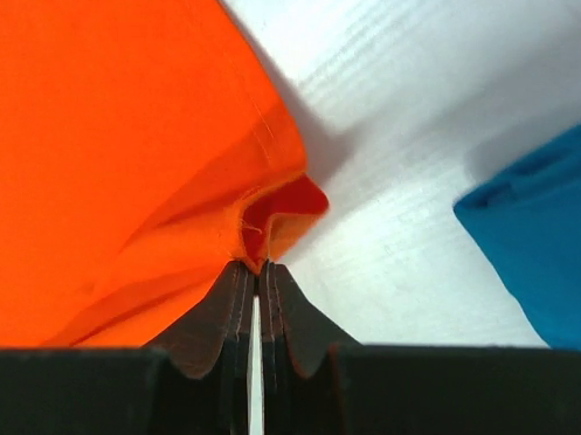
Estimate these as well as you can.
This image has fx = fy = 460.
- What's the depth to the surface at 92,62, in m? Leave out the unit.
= 0.225
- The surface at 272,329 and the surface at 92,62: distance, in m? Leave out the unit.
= 0.196
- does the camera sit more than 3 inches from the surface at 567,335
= yes
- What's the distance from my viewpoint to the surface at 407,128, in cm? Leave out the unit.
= 18.7
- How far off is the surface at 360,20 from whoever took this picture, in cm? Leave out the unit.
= 17.4
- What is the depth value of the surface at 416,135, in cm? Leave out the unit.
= 18.7
